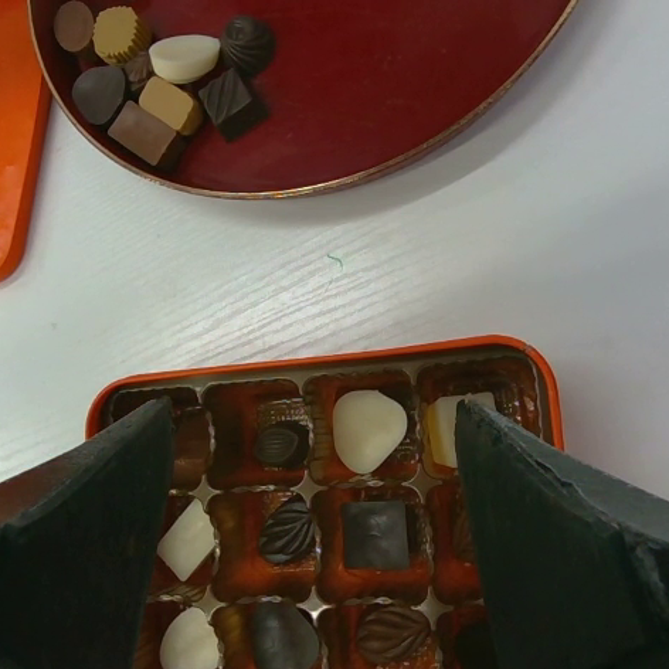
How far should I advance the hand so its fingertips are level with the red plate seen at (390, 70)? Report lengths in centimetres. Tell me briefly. Looks like 20 cm.
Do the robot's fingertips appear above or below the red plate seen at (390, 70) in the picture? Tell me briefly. The robot's fingertips appear below the red plate seen at (390, 70) in the picture.
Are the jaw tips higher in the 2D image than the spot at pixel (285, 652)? Yes.
